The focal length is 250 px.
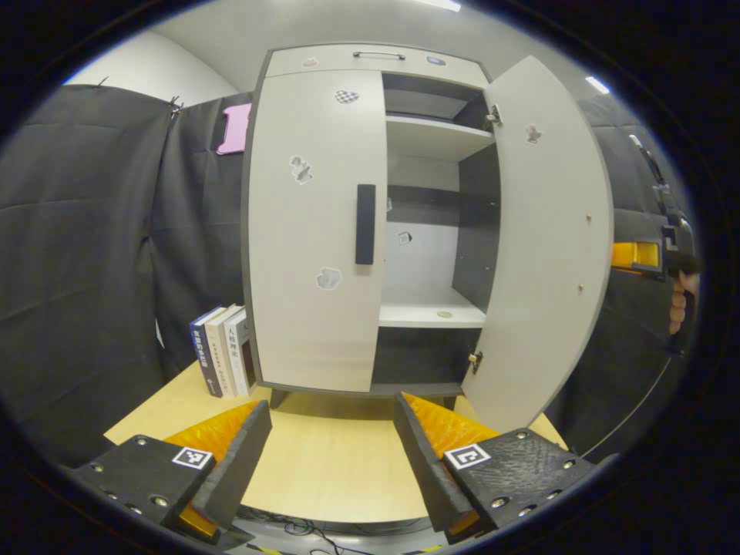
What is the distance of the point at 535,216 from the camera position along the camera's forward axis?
35.6cm

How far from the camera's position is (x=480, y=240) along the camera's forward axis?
0.624 m

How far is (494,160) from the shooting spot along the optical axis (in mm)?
481

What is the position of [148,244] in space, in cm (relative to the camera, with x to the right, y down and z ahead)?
(-107.8, -19.6, 83.9)

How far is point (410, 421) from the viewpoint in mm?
112

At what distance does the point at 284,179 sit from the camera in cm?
43.6

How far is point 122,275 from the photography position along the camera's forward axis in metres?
0.667

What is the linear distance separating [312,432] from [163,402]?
0.514m

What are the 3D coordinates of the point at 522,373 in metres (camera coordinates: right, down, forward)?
(0.291, 0.194, 0.360)

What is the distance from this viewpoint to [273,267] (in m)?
0.479

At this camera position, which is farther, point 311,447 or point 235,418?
point 311,447

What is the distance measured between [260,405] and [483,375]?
0.537 meters

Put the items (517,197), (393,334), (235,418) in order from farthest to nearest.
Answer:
(393,334) → (517,197) → (235,418)

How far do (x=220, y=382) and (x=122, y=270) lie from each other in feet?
2.489

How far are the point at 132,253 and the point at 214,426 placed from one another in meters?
1.197

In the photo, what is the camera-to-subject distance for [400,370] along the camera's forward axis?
0.670 m

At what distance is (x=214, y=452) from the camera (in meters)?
0.066

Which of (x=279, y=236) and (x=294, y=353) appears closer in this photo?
(x=279, y=236)

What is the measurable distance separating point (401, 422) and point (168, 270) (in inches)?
50.60

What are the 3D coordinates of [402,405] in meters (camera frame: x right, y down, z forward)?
(0.023, 0.088, 0.132)

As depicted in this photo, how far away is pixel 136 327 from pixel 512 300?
140.8 centimetres

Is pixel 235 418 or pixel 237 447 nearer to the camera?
pixel 237 447

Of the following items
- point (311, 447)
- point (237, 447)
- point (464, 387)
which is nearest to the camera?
point (237, 447)
